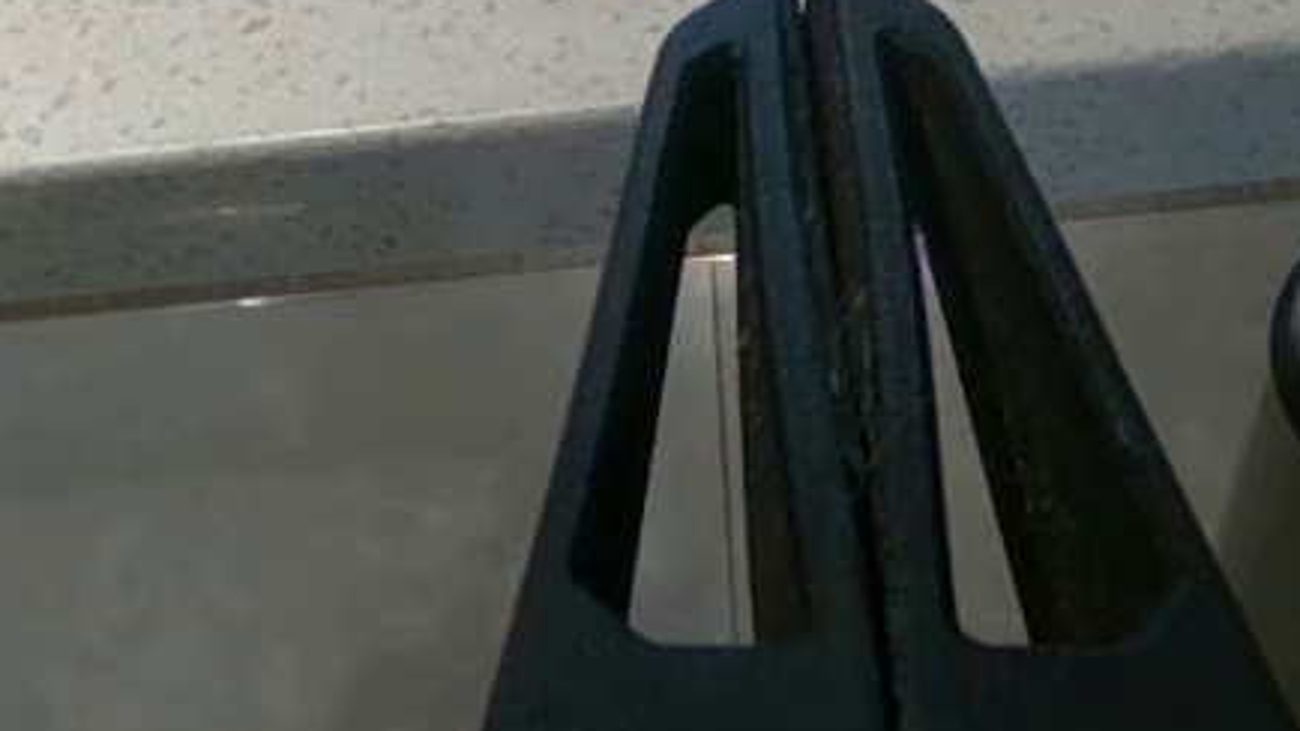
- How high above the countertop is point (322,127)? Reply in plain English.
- It's 0.0 centimeters up.
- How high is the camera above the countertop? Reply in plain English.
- The camera is at 25.4 centimeters.
